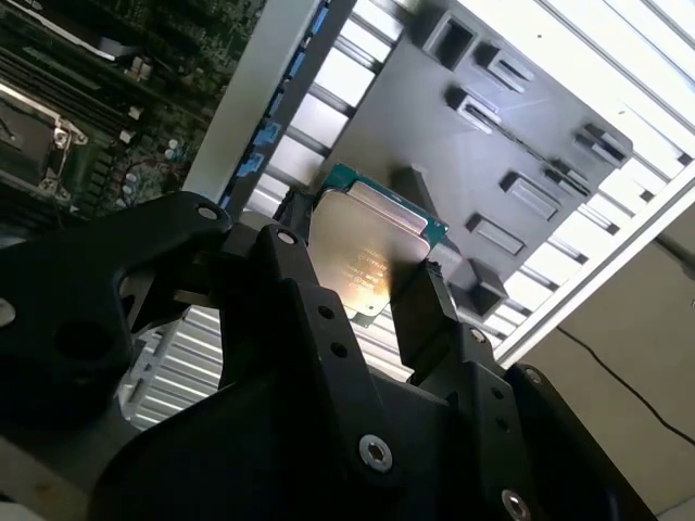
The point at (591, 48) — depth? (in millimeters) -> Close to 331 mm.
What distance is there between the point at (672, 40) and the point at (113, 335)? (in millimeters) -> roughly 429 mm
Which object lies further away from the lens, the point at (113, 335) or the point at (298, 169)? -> I'd go with the point at (298, 169).
